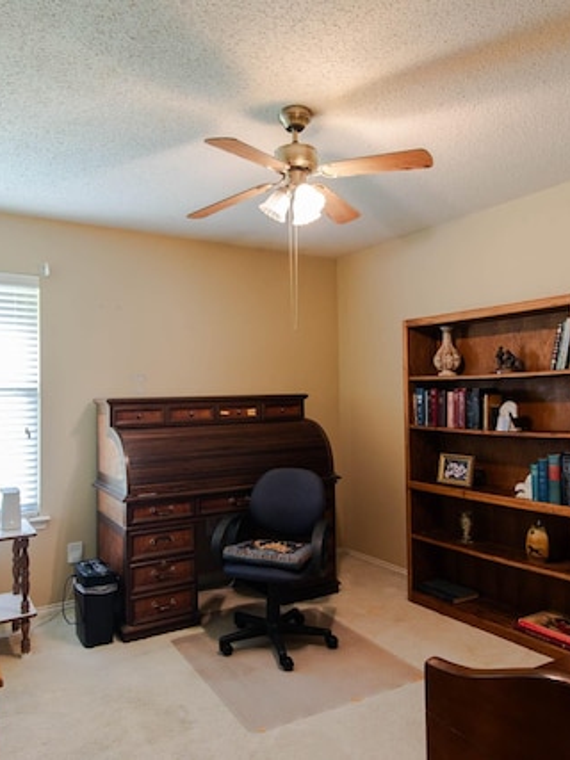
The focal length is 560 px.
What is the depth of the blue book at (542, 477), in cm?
296.9
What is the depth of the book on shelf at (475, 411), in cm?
337.9
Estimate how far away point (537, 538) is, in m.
3.061
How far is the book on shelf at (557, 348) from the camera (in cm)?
296.1
